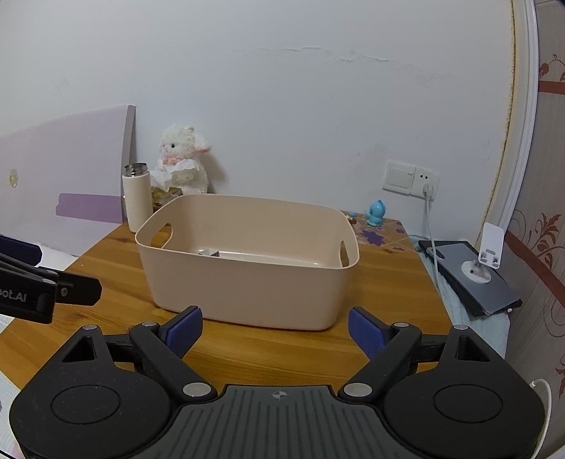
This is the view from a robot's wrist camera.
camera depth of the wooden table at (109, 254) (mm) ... 479
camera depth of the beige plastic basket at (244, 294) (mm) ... 316
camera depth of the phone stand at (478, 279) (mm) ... 570
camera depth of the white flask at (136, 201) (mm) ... 530
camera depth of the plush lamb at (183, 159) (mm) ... 673
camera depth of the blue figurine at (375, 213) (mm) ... 694
